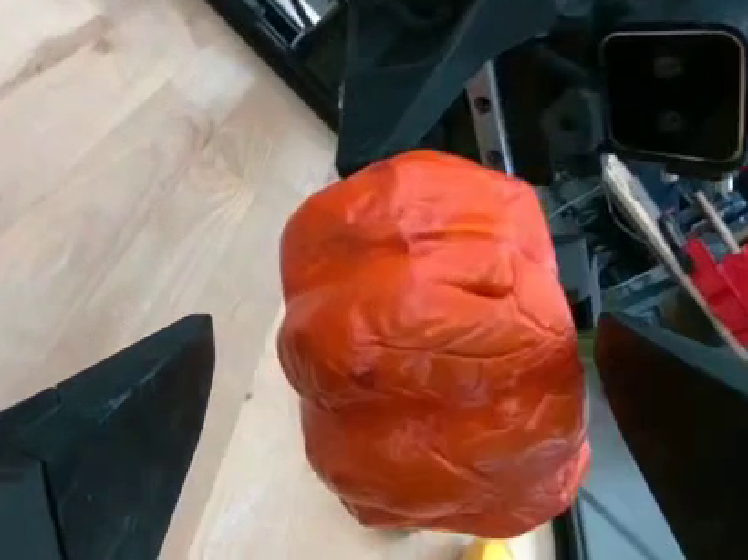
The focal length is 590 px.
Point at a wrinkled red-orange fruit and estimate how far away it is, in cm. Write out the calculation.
Location: (431, 362)
Edge pixels: (294, 388), (569, 316)
Size in the image = √((569 − 294)² + (388 − 316)²) = 284 px
Physical size ≈ 5.0 cm
Depth = focal length × physical size ÷ size in the image = 590 × 5.0 ÷ 284 = 10.4 cm
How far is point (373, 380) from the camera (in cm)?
9.6
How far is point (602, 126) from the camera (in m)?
0.202
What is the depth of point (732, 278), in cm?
264.3
